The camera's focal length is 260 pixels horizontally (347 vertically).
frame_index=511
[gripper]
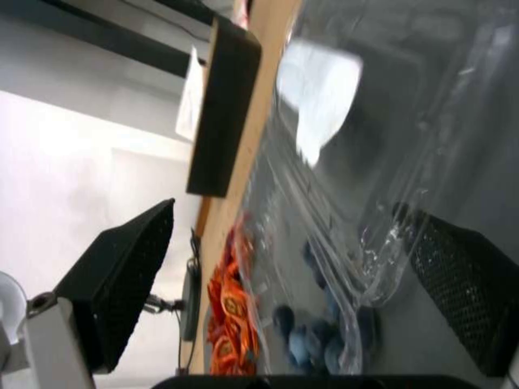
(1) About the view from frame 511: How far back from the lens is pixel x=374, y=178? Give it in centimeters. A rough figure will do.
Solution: 17 centimetres
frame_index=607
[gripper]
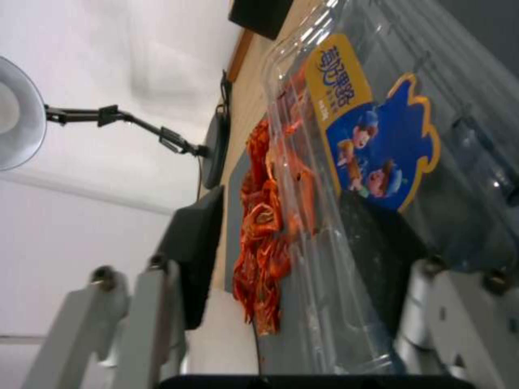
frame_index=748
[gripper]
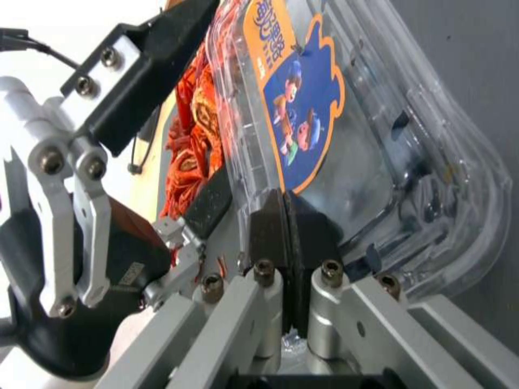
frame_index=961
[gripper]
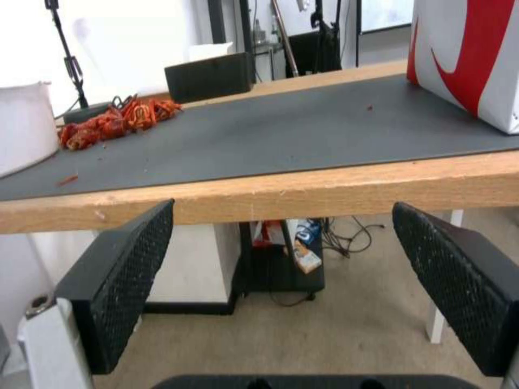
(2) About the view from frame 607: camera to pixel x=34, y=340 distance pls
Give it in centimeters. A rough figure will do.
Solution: 88 centimetres
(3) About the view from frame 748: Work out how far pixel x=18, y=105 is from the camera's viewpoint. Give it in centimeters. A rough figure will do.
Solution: 8 centimetres
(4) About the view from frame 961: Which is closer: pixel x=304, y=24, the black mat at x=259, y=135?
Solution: the black mat at x=259, y=135
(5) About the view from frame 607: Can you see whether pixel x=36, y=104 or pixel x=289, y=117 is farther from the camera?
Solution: pixel x=36, y=104
